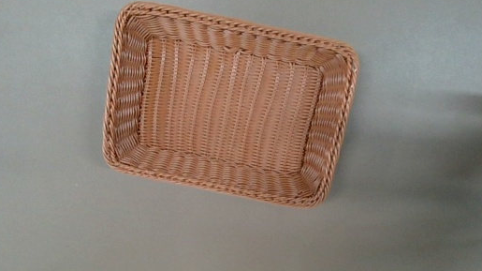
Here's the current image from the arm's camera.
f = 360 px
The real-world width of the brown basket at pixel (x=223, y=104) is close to 0.24 meters.
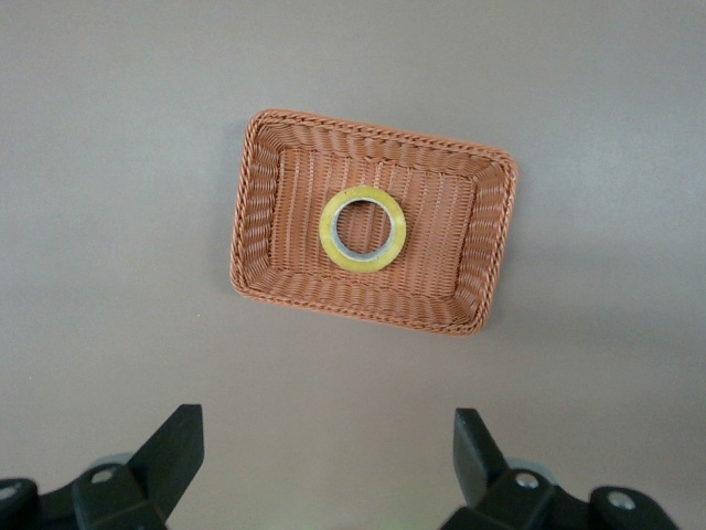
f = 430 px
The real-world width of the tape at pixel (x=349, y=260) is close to 0.12 meters.
